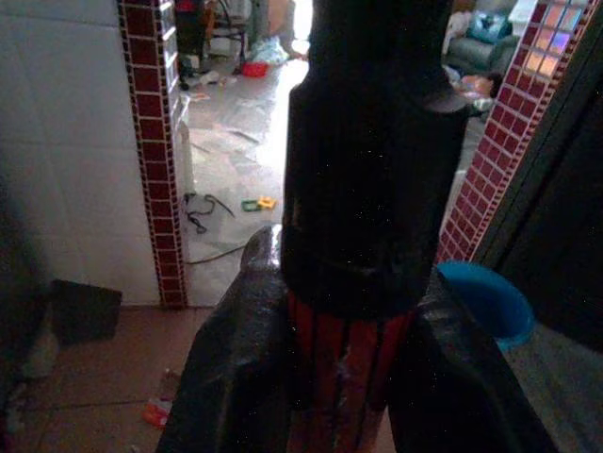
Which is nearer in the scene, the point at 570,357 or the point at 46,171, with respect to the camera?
the point at 46,171

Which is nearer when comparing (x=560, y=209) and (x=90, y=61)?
(x=90, y=61)

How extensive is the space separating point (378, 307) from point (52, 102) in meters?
0.86

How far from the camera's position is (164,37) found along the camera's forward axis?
685 millimetres

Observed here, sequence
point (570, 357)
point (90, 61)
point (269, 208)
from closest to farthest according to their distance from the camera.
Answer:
point (90, 61)
point (570, 357)
point (269, 208)

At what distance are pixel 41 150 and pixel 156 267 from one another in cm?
36.5

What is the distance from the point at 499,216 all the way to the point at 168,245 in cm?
89.7

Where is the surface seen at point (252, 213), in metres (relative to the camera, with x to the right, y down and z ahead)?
(-0.206, -0.047, 1.475)

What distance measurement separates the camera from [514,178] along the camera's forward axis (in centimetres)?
100.5

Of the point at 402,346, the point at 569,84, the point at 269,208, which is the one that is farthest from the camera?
the point at 269,208

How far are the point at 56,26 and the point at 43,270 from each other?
1.889ft

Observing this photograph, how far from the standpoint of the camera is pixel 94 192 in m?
0.84

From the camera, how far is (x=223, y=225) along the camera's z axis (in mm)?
1394

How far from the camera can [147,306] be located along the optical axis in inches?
41.91

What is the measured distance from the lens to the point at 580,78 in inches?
33.63

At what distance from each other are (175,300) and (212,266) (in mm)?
188

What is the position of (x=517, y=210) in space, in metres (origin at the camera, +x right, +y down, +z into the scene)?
(0.590, -0.042, 1.069)

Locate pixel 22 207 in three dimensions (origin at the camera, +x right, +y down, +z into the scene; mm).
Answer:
(-628, -42, 846)

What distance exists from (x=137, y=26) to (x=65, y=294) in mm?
683

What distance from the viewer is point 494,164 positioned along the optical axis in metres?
1.06

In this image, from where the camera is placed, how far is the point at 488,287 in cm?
99.9

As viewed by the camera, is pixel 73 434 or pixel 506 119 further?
pixel 506 119

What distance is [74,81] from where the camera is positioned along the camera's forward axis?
0.70 m
